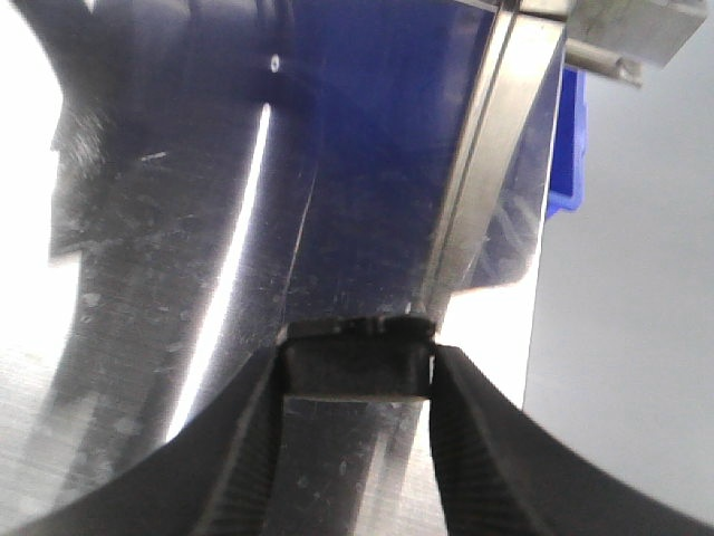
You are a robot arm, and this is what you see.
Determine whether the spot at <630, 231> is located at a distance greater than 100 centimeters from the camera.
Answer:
yep
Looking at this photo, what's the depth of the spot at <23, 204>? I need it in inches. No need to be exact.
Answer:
roughly 14 inches
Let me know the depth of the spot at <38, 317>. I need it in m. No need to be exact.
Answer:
roughly 0.32 meters
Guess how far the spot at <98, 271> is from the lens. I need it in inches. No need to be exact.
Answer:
roughly 13 inches
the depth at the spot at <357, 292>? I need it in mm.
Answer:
roughly 346 millimeters
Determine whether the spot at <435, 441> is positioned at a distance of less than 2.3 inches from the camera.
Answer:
nope
